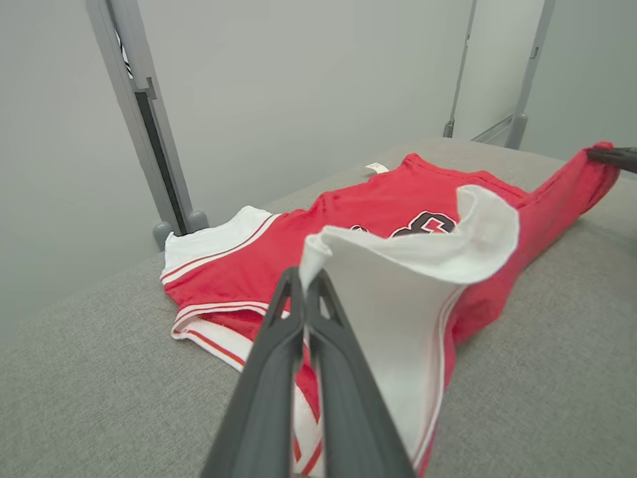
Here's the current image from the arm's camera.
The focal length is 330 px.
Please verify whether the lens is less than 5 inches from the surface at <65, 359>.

No

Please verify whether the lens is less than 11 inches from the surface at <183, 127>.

No

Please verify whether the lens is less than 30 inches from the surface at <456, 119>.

No

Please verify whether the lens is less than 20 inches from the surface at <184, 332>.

Yes

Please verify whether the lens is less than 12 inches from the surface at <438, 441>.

Yes

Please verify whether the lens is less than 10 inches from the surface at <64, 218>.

No

